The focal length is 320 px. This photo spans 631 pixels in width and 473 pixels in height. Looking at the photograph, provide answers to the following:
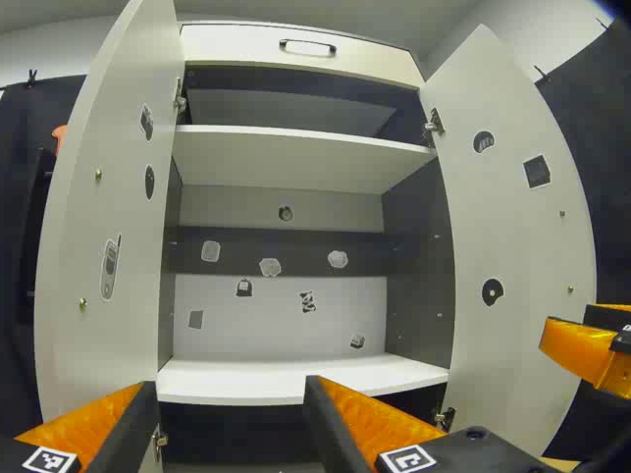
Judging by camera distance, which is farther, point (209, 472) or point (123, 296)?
point (209, 472)

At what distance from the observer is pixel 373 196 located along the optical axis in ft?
2.46

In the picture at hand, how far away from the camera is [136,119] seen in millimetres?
236

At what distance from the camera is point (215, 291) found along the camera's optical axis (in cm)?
61.1

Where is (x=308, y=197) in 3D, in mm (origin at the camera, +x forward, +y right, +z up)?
(703, -14, 98)

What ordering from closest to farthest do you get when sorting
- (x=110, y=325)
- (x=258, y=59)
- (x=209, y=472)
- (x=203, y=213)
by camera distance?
(x=110, y=325), (x=209, y=472), (x=258, y=59), (x=203, y=213)

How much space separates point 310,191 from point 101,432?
66.4 centimetres

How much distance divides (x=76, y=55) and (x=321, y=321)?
1374 mm

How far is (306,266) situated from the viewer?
67.5 cm

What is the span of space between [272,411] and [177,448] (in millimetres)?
220

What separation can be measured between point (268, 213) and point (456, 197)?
39.0cm

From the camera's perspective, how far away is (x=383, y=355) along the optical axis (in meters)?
0.65

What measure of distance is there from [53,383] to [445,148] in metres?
0.61

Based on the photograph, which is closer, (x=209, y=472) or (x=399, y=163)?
(x=209, y=472)

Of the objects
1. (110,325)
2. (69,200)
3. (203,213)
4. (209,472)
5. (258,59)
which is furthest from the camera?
(203,213)

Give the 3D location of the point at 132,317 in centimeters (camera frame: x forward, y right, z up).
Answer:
(24.2, -16.3, -8.6)

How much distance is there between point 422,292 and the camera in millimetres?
590

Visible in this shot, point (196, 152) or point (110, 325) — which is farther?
point (196, 152)

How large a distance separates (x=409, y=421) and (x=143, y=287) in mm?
283

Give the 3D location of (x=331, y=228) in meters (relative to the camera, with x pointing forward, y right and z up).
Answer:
(0.713, 0.036, 0.021)

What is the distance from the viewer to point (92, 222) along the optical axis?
0.16 m

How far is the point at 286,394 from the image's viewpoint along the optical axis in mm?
395

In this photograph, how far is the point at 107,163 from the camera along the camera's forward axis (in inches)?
7.05
